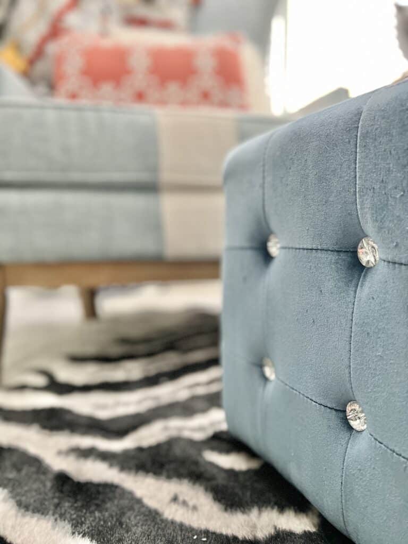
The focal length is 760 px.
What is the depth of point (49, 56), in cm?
193.0
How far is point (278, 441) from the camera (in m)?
0.954
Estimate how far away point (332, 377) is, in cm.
87.9
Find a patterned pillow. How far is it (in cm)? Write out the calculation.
Location: (160, 70)
Edge pixels: (55, 64), (263, 75)
Apparent span = sqrt((263 - 55)^2 + (75 - 64)^2) = 208 px
True span ≈ 48.0 cm
Depth = focal length * true span / apparent span = 760 * 48.0 / 208 = 175.4 cm
